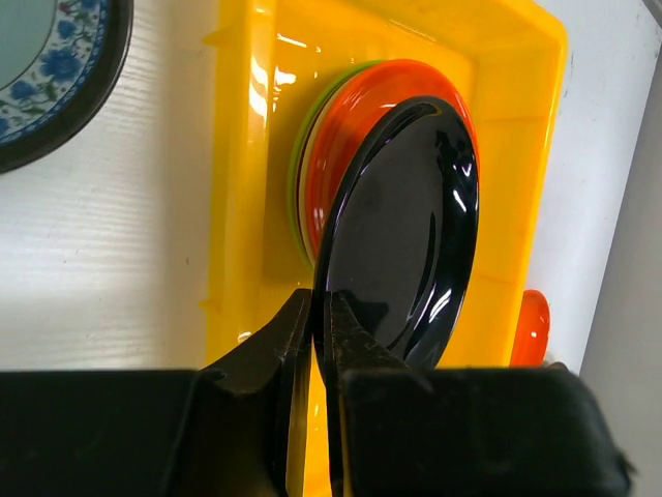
- Depth check: is point column 147, row 351 in front of point column 39, row 144 from the camera's point of view?
- no
- Estimate, in the real 3D scene, the distance from point column 39, row 144 to point column 173, row 69.
- 2.6 in
- What's the 3D distance point column 645, row 430 to point column 90, row 286?
- 31.8 in
- depth check: point column 645, row 430 vs point column 142, row 308, which is farther
- point column 645, row 430
- If you measured straight from point column 142, row 308 to point column 147, row 351 with a ruler, what would you get?
- 0.9 in
